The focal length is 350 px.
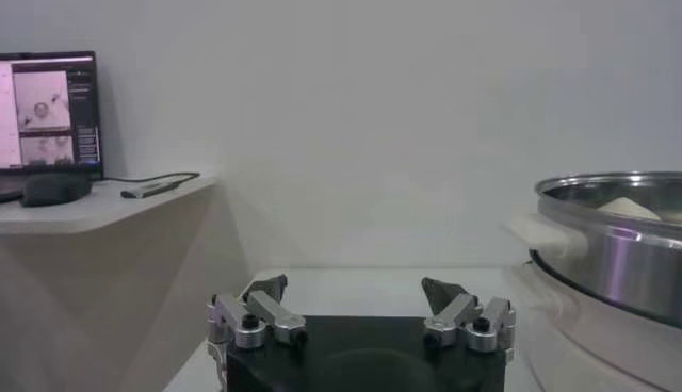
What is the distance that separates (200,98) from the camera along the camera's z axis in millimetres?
701

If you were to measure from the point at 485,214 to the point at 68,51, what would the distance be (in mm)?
891

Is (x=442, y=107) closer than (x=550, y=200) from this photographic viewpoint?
No

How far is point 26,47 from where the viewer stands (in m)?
0.727

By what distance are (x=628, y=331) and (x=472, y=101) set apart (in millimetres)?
479

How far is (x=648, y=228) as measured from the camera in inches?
9.81

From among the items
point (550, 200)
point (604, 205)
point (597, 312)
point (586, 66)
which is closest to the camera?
point (597, 312)

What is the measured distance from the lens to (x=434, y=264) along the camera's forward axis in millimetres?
700

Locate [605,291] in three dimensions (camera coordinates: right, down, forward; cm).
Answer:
(21.0, 7.1, 27.7)

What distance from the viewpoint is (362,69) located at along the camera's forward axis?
2.166ft

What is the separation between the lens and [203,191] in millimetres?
731

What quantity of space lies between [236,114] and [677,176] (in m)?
0.689

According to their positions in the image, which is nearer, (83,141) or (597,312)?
(597,312)

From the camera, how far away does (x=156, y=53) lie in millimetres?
697

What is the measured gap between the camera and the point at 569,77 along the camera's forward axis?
0.628 m

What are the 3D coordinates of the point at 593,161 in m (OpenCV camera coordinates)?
(0.468, -0.075, 0.647)

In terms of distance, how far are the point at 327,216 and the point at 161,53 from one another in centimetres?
46.4
